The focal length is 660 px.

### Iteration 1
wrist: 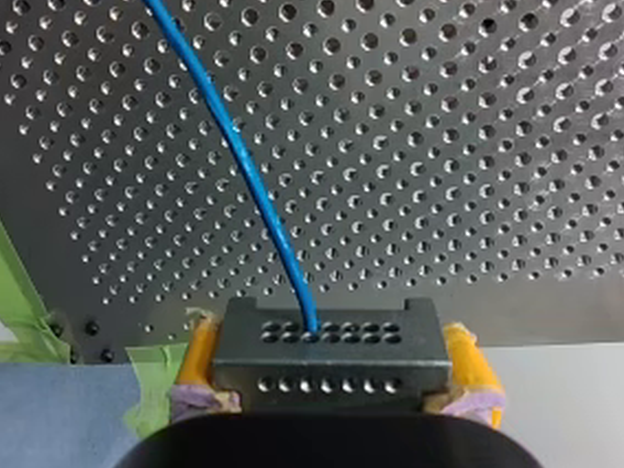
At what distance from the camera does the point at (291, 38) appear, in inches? 13.5
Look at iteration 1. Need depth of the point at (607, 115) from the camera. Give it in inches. 13.8
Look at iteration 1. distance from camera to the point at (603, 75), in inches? 13.3

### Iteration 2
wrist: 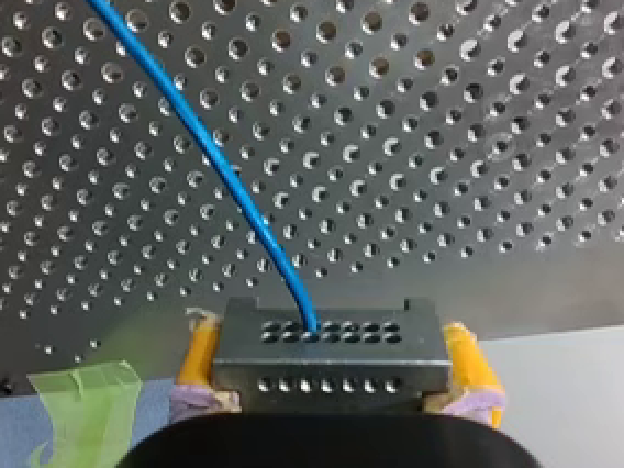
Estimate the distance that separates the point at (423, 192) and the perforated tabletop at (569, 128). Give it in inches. 2.9
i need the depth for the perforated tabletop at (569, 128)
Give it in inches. 11.7
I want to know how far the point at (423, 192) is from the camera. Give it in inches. 12.8
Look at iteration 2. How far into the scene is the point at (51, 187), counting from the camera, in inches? 13.2
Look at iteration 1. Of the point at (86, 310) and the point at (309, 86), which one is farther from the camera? point at (86, 310)
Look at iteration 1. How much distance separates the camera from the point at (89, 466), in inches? 25.5
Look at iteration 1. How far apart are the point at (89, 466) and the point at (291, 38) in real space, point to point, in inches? 19.5
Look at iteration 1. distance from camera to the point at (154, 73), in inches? 14.3
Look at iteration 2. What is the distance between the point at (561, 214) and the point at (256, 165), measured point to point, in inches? 6.0
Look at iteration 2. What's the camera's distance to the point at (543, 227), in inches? 12.9
